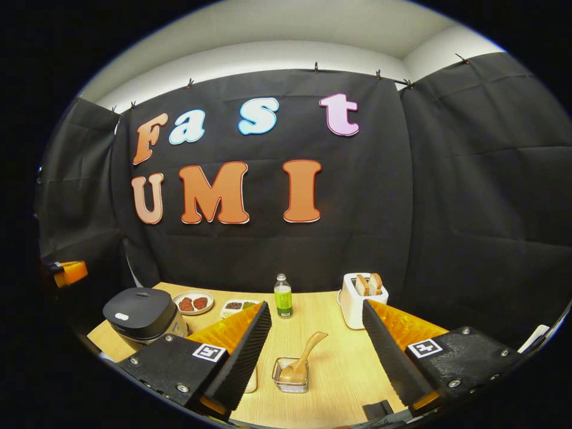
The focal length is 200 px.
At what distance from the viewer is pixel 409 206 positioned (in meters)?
0.821

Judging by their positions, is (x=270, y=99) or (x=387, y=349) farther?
(x=270, y=99)

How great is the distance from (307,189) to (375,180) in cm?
33.1

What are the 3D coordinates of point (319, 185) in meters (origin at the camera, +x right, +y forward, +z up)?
(0.151, 0.848, 0.153)

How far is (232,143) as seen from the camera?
860 mm

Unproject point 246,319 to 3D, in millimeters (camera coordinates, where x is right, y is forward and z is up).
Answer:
(-32, 120, -87)

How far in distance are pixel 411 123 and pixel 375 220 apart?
675mm

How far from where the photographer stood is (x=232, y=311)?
66.0 cm

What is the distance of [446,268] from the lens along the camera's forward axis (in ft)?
1.886

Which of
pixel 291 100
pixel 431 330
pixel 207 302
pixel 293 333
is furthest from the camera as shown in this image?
pixel 291 100

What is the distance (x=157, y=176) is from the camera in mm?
896

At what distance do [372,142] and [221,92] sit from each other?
2.947 ft

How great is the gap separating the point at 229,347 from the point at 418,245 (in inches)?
38.51

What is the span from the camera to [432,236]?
67.9cm

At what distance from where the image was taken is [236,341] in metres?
0.087

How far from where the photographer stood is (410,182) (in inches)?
31.95

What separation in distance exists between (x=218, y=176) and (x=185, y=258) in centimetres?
54.4

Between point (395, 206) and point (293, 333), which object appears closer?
point (293, 333)

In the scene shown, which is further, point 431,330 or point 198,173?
point 198,173

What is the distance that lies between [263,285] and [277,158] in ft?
2.324

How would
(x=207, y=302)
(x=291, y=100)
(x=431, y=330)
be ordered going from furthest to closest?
(x=291, y=100), (x=207, y=302), (x=431, y=330)

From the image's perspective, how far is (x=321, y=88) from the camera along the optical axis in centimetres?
80.5

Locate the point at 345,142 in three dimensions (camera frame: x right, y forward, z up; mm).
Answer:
(278, 828, 397)
